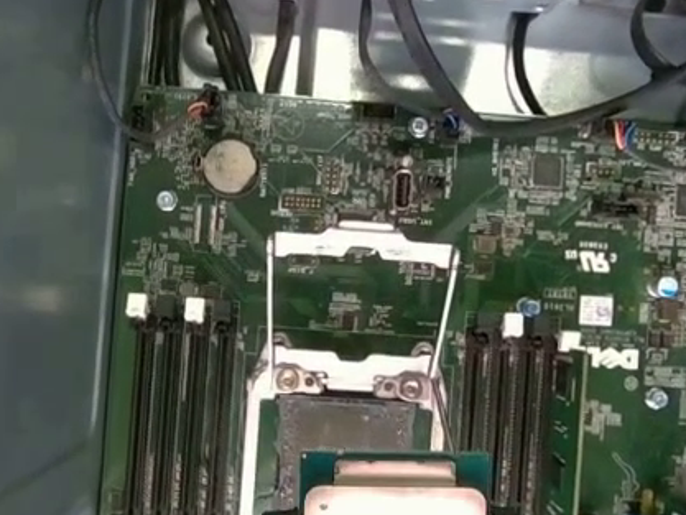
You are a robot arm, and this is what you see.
### how far away is the motherboard seen at (571, 229) from the camera in this shot
About 254 mm

### What's the depth of pixel (199, 226) in this frame?
About 251 mm

### what depth is pixel (229, 10) at
About 264 mm

